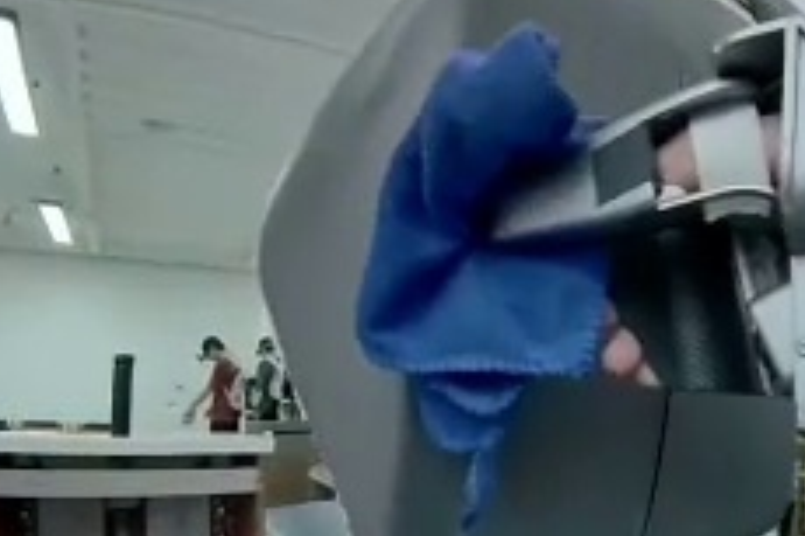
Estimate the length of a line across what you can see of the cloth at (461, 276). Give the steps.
Real size ~ 9.1 cm
Edge pixels: (362, 283), (606, 268)
Size in the image = sqrt((606 - 362)**2 + (283 - 268)**2) = 244 px
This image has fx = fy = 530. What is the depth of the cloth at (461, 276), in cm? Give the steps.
Depth = focal length * real size / size in the image = 530 * 9.1 / 244 = 19.8 cm
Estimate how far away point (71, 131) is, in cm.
337.8
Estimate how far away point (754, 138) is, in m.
0.14
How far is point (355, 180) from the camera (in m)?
0.26
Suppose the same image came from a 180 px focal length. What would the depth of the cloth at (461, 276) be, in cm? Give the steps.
Depth = focal length * real size / size in the image = 180 * 9.1 / 244 = 6.7 cm
